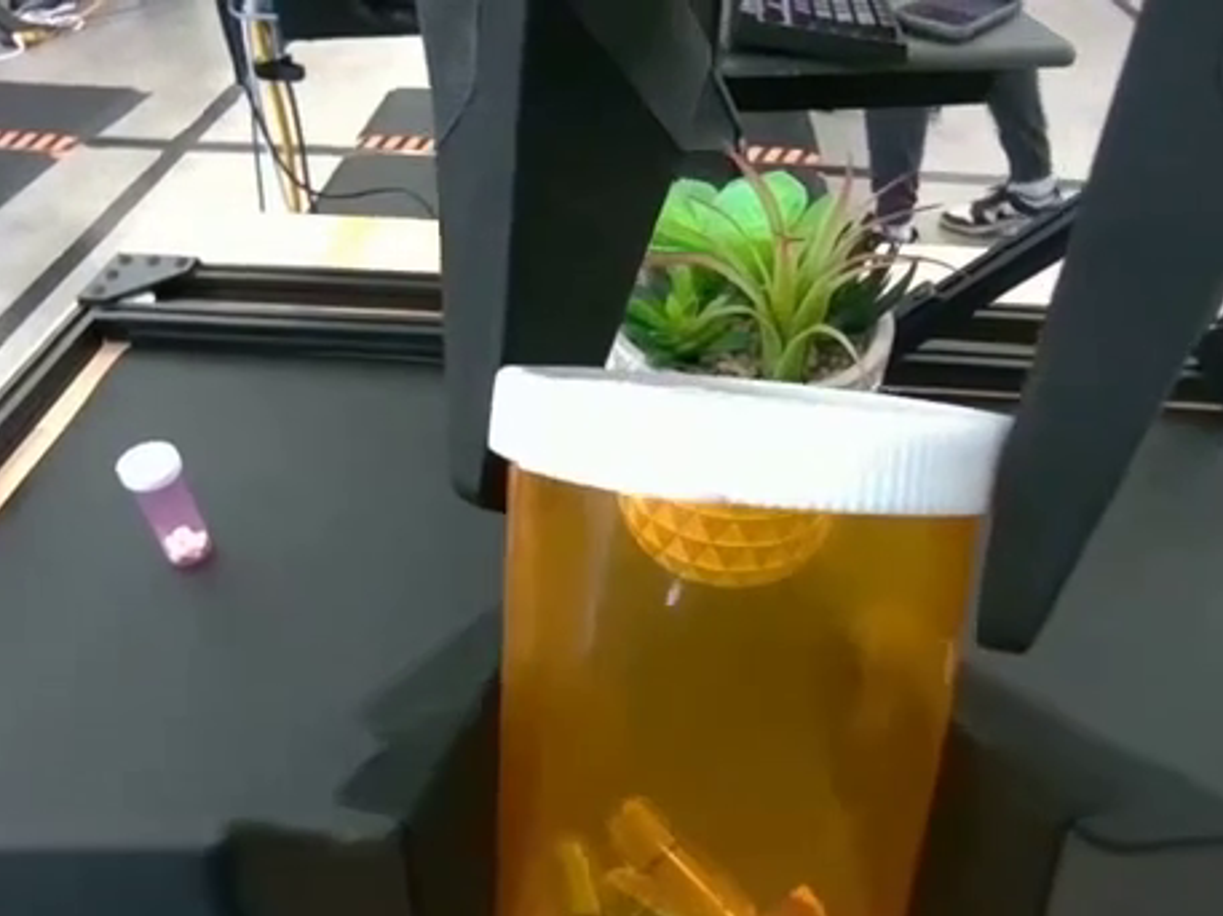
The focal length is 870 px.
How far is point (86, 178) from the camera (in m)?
2.44
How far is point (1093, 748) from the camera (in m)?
0.07
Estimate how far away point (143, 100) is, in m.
2.82
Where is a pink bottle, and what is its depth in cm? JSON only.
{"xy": [151, 467], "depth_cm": 39.2}
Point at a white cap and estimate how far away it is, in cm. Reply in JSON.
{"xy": [638, 432], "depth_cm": 5.7}
